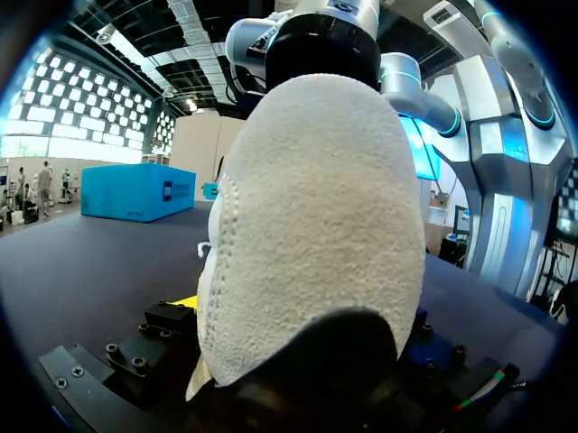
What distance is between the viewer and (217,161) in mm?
2272

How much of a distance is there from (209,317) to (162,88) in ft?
21.673

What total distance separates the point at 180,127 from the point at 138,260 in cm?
284.1

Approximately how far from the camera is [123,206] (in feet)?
1.122

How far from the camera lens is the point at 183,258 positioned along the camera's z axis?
0.219 metres

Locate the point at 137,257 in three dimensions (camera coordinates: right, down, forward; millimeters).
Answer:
(-194, 47, 188)

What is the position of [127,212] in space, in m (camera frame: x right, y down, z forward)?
(-0.392, -0.021, 0.347)

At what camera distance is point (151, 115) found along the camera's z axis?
13.571 ft

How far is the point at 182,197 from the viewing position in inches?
22.72

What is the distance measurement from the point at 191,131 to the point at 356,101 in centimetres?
284.5

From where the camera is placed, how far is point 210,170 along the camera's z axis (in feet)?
7.529

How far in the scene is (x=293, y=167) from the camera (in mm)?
52

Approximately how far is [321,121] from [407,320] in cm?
6.9

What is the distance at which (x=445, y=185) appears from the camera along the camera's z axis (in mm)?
2298

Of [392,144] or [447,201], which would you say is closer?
[392,144]

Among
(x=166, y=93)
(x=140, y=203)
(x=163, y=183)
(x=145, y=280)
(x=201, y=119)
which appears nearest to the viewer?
(x=145, y=280)

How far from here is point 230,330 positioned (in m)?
0.046

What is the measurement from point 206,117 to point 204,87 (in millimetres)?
3443

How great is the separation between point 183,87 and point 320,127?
20.868ft

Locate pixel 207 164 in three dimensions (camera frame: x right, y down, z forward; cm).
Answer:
(-105.8, -74.2, 228.3)

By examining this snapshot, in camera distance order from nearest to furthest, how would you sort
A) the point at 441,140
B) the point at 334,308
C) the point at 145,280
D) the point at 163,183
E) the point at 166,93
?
the point at 334,308
the point at 145,280
the point at 163,183
the point at 441,140
the point at 166,93

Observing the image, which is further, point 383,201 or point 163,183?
point 163,183

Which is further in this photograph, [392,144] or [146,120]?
[146,120]
